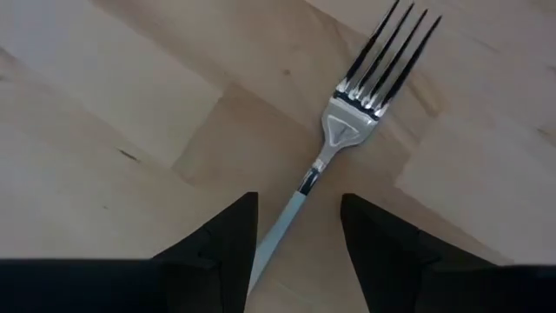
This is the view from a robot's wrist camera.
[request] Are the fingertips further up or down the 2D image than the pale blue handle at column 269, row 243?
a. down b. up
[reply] b
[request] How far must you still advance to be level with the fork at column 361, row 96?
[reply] 16 millimetres
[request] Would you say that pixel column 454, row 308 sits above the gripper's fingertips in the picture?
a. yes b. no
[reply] b
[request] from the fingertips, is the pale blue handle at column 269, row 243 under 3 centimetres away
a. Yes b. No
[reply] a
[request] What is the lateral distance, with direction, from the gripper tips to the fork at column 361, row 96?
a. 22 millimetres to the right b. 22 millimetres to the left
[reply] a
